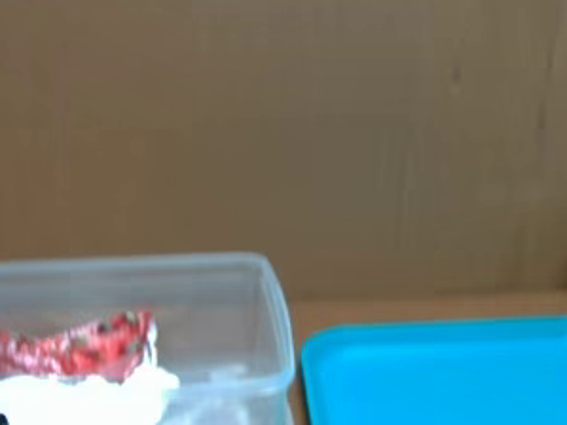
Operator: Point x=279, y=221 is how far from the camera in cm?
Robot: 63.4 cm
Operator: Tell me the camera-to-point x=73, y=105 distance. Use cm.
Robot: 58.4 cm
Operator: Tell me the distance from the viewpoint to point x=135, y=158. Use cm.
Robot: 60.3 cm
